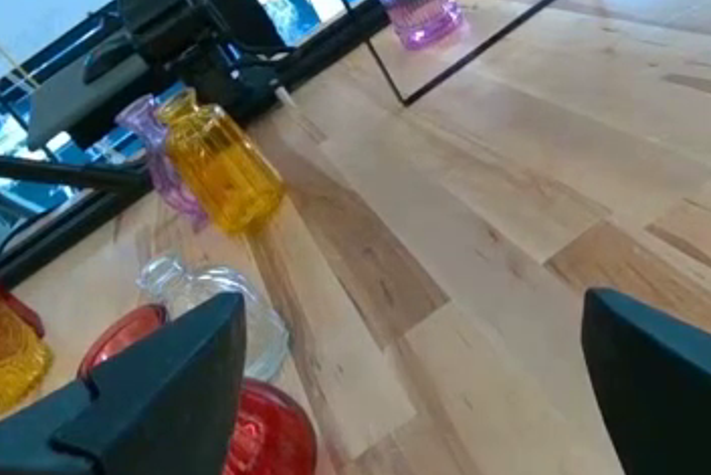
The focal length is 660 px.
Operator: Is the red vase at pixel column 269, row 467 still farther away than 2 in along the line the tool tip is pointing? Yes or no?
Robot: yes
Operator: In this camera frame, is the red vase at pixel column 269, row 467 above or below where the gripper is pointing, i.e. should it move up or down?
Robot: down
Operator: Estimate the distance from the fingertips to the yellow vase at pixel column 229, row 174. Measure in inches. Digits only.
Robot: 16.3
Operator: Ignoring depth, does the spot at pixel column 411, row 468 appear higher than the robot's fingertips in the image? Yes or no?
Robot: no
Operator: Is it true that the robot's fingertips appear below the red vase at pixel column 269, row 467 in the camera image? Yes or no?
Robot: no
